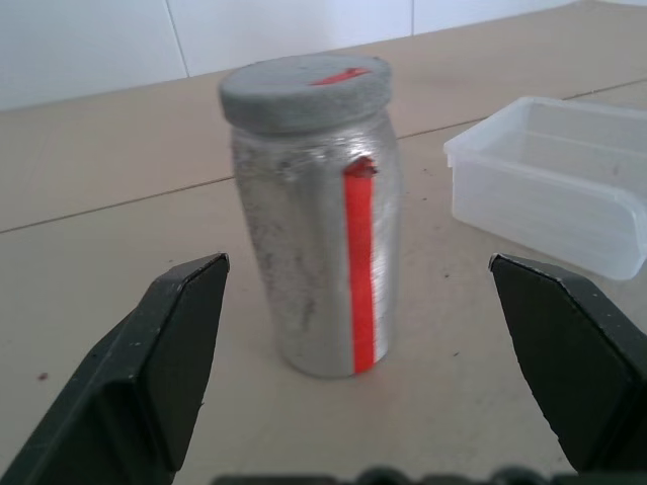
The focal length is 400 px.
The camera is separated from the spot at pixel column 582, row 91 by 38.7 cm.
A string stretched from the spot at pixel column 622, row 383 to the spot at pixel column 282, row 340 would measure 11.9 cm.
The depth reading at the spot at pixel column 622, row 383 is 6.1 cm.
